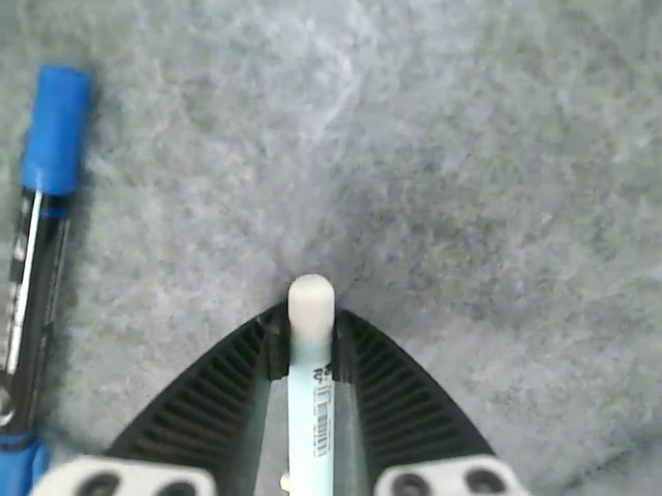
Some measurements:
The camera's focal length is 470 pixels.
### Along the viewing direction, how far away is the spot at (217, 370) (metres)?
about 0.102 m

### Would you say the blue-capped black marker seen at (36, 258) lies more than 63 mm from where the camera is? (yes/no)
yes

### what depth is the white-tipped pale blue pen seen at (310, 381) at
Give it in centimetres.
about 12.4 cm

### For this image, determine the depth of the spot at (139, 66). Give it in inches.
about 4.0 in

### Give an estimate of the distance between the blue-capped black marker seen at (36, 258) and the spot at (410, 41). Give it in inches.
about 3.9 in

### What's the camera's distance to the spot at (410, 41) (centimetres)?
about 10.0 cm

